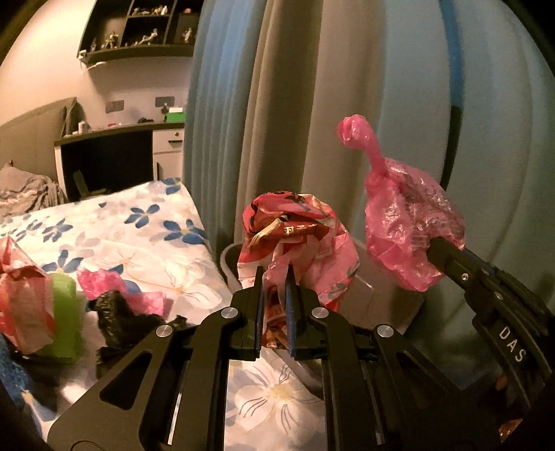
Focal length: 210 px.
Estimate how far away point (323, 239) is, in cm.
12.5
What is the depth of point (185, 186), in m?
1.187
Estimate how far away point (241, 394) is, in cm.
14.5
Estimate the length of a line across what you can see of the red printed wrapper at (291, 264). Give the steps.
Actual size ≈ 7.6 cm
Edges: (241, 283), (353, 242)
Size in the image = √((353 - 241)² + (283 - 242)²) = 119 px
